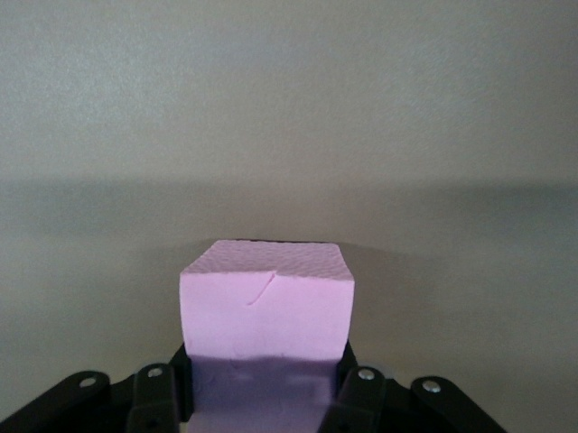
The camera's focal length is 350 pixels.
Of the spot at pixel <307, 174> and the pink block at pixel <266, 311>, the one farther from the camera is the spot at pixel <307, 174>.
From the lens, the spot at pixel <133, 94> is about 0.170 meters away.
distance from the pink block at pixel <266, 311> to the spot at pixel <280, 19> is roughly 0.130 meters
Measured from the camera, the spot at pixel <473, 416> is 0.094 meters away.
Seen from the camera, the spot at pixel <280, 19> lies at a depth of 0.159 meters.
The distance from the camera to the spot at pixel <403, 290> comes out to 0.184 meters.
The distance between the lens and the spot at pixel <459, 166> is 0.169 meters.
